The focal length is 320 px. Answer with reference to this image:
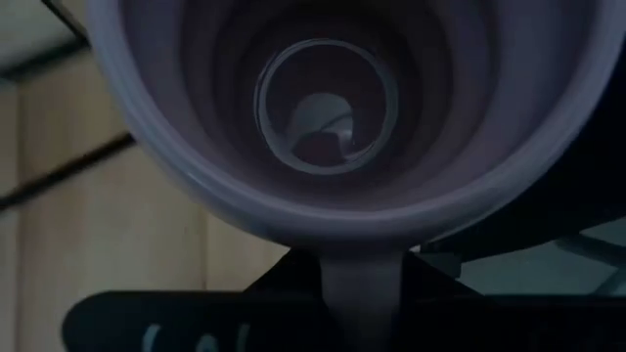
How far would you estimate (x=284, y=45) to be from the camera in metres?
0.13

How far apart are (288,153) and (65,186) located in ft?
0.68

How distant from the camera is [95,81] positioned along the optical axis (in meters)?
0.25

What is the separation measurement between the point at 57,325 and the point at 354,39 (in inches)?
11.31

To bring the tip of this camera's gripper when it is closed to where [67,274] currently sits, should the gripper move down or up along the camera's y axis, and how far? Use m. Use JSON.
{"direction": "down", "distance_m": 0.053}

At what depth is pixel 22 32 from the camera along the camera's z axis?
24.1 centimetres

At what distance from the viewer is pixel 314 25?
0.13 meters

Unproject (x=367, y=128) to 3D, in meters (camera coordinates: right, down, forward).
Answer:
(0.023, -0.022, 0.139)

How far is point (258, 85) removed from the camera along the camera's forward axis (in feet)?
0.43

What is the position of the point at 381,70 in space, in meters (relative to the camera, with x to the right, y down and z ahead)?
(0.028, -0.045, 0.133)

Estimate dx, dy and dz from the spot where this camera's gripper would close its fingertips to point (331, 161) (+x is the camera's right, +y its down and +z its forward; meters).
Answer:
(-0.003, -0.027, 0.031)

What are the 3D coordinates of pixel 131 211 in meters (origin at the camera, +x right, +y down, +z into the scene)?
(-0.145, 0.026, 0.249)

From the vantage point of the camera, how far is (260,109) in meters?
0.14

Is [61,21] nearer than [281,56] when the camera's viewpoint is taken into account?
No

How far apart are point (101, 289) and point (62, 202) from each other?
7.3 cm

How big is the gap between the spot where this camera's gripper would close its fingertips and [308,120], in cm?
5.4

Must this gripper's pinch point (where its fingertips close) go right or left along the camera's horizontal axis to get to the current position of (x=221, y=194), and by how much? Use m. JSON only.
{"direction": "left", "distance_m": 0.025}

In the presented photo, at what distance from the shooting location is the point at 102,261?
0.795ft

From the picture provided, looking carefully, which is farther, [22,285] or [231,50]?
[22,285]

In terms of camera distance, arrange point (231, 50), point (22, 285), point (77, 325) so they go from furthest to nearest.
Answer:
point (22, 285) > point (231, 50) > point (77, 325)

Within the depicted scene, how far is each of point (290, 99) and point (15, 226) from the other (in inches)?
9.54

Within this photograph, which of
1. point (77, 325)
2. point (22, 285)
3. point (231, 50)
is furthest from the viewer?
point (22, 285)

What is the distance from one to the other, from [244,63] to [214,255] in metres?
0.18

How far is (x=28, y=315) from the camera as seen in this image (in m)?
0.23

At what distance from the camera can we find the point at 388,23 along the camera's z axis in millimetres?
122

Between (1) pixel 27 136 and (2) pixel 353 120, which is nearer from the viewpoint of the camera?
(2) pixel 353 120

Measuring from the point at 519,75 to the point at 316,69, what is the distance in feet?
0.27
